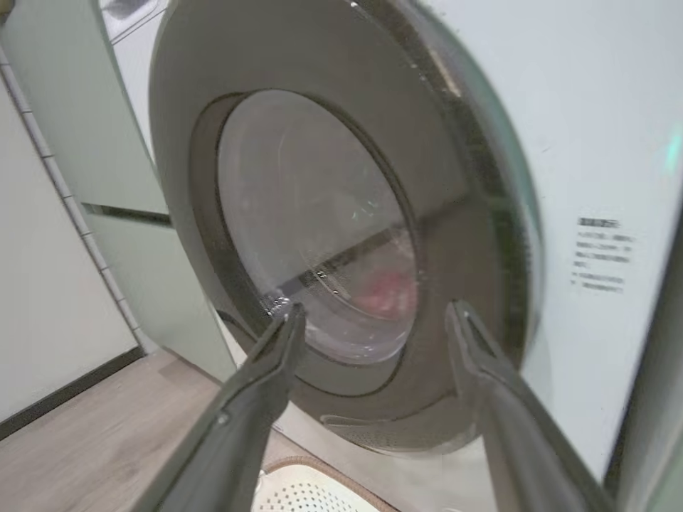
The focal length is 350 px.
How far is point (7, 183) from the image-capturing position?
902mm

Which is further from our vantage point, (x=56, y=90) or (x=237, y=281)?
(x=56, y=90)

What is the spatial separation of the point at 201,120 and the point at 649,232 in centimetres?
40.5

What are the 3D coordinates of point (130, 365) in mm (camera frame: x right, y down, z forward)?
(-652, 340, 1123)

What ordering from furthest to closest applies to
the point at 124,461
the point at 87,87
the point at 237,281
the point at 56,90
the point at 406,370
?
the point at 124,461, the point at 56,90, the point at 87,87, the point at 237,281, the point at 406,370

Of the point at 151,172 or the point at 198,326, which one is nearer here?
the point at 151,172

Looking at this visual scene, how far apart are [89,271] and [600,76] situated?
4.167 feet

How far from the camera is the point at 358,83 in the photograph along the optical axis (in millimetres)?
230

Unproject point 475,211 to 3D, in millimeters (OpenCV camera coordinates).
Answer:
(81, -27, 204)

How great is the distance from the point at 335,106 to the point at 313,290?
0.258 metres

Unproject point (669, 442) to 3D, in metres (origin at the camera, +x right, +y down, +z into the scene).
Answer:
(0.232, 0.133, 0.217)

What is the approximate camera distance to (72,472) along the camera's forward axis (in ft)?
2.520

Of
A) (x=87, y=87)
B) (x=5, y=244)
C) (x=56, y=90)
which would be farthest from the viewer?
(x=5, y=244)

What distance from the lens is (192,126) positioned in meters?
0.394

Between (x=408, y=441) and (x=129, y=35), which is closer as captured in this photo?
(x=408, y=441)

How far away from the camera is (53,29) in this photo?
57.8 centimetres

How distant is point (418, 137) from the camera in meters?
0.213

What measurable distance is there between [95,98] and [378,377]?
60.5 centimetres

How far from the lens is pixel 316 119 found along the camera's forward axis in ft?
1.033

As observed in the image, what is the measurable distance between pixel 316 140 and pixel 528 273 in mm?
221

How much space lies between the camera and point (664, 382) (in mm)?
222

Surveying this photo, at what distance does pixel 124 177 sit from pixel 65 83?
207 millimetres

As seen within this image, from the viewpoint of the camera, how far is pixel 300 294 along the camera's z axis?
0.476m
